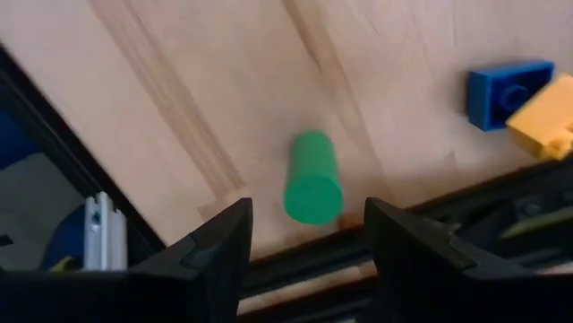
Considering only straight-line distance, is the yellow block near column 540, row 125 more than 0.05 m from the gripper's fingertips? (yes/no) Yes
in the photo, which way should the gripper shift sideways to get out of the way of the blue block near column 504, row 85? left
